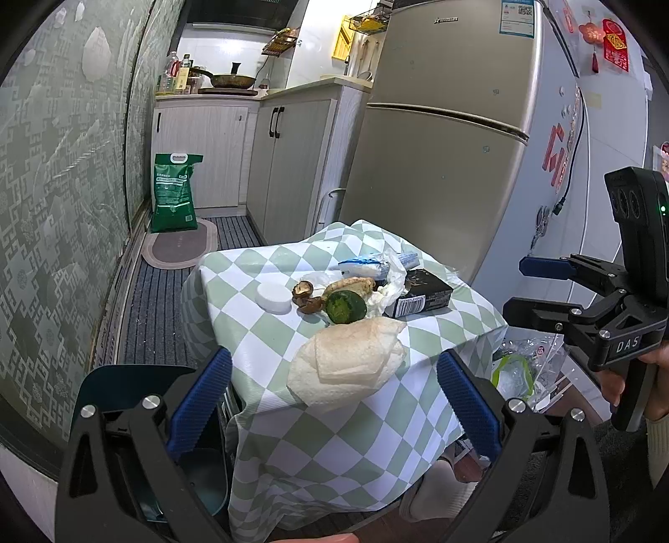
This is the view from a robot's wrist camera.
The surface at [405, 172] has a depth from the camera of 45.9 cm.
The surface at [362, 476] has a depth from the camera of 15.5 cm.
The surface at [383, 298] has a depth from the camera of 20.6 cm.
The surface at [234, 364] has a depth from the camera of 14.4 cm.
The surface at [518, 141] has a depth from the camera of 25.7 cm.
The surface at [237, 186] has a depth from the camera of 135.7 cm.
